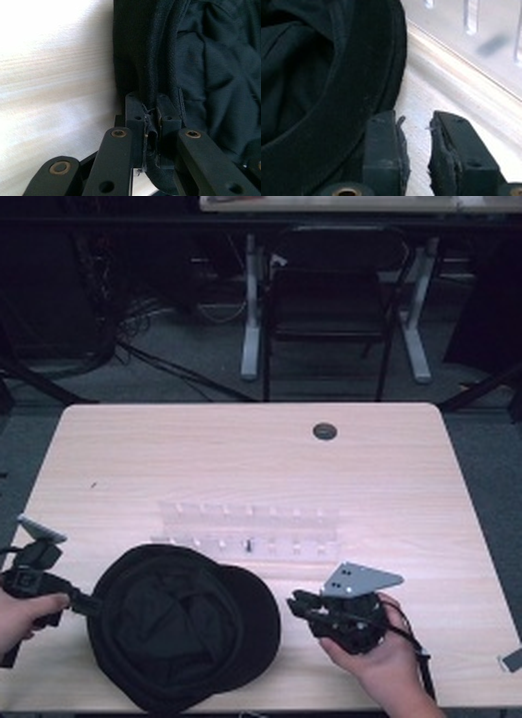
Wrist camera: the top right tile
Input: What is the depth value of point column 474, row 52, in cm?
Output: 23.2 centimeters
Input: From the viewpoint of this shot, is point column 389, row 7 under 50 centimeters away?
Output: Yes
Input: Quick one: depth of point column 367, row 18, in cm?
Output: 22.4 centimeters
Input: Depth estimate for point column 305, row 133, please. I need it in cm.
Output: 17.7 centimeters
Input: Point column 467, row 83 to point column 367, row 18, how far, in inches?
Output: 3.0 inches
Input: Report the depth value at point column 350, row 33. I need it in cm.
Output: 21.8 centimeters
